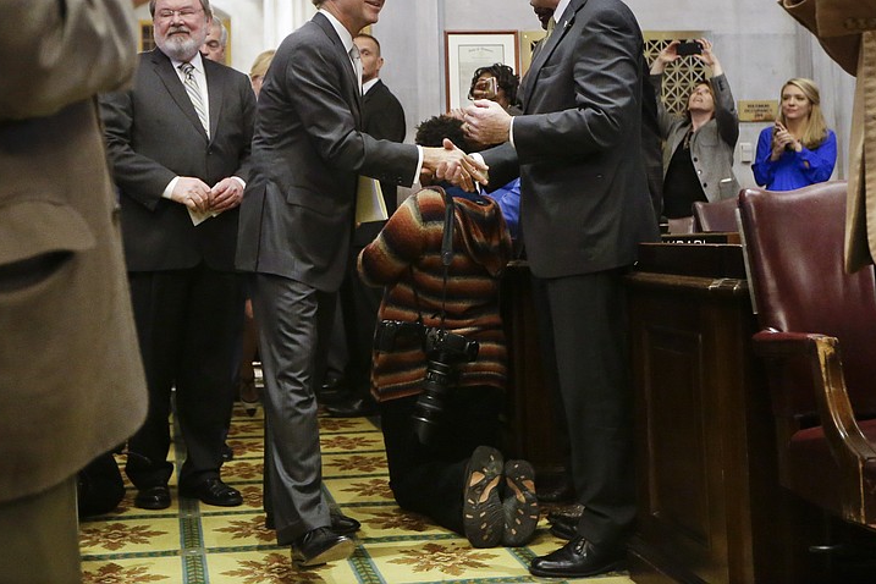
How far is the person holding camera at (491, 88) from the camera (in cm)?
575.4
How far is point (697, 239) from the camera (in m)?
3.563
